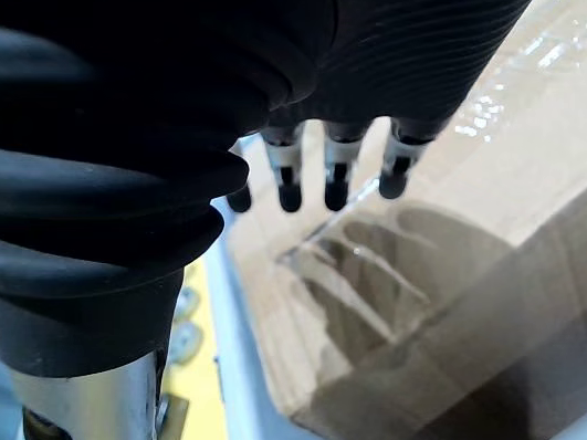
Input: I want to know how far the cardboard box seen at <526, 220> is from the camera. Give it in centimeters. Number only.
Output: 14
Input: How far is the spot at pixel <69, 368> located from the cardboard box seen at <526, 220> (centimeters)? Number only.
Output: 16
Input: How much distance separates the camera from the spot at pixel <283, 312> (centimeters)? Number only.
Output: 17
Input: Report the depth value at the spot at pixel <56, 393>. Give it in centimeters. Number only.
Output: 6
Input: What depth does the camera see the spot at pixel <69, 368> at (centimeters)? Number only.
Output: 6
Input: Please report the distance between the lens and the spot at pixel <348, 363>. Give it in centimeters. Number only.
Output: 14
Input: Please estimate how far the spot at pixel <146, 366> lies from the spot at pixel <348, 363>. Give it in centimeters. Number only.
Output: 10
